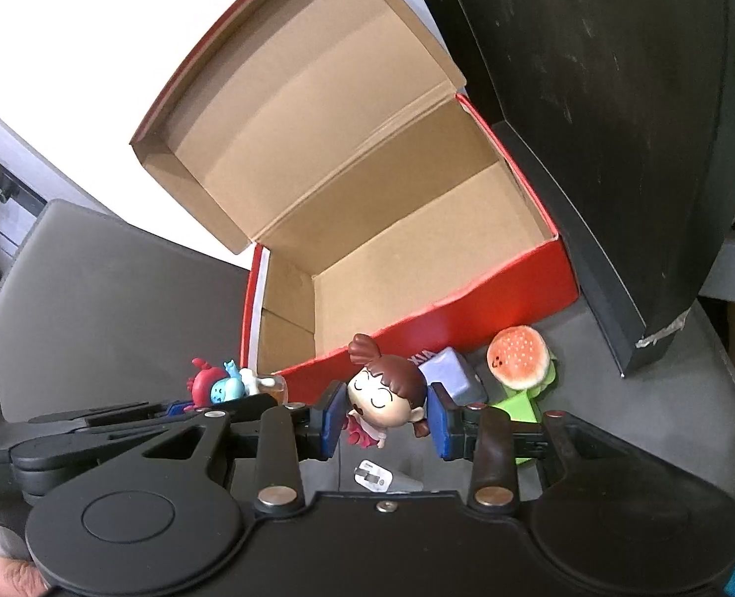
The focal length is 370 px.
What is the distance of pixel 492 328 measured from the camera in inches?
10.57

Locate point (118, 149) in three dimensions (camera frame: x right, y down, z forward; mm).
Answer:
(-320, -189, 362)

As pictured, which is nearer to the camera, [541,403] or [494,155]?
[541,403]

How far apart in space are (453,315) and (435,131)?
0.192 m

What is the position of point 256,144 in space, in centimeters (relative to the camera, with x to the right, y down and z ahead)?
(-11.6, -15.9, 34.6)

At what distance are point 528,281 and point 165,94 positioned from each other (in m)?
0.394

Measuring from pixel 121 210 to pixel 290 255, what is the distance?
271mm

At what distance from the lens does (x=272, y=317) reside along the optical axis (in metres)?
0.375

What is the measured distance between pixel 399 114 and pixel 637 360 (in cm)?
28.6

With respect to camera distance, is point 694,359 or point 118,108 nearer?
point 694,359

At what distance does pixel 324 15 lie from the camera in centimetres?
25.8

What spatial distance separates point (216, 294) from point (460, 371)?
287 mm

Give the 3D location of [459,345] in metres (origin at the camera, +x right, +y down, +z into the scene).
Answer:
(0.072, 0.037, 0.282)

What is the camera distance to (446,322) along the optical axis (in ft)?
0.826

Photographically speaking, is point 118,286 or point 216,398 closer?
point 216,398

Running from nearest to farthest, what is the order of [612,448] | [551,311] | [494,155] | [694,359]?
1. [612,448]
2. [694,359]
3. [551,311]
4. [494,155]

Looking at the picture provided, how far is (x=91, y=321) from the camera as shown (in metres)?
0.288

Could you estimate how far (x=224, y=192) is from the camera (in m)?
0.381

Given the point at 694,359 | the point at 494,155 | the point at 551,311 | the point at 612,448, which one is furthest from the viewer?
the point at 494,155

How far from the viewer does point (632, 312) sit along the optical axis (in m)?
0.221

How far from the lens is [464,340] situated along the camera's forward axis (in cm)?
27.7

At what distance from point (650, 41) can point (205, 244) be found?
48.6 cm

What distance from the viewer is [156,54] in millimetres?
283
